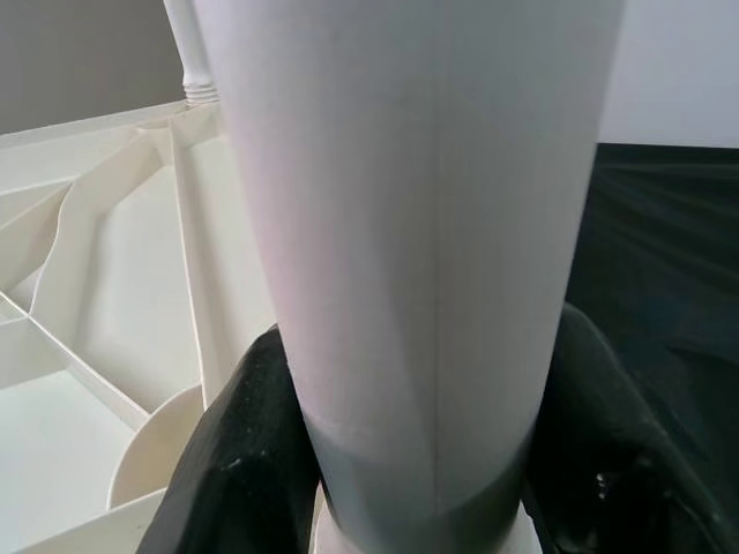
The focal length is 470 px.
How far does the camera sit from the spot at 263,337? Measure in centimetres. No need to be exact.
Looks like 7 cm.
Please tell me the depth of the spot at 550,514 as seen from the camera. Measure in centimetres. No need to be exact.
About 6 cm.
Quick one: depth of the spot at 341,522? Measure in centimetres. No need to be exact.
Maybe 7 cm.
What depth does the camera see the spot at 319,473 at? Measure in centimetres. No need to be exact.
Depth: 7 cm.
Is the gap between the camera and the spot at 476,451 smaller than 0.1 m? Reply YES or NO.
YES
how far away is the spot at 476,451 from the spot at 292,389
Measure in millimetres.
It's about 25 mm.
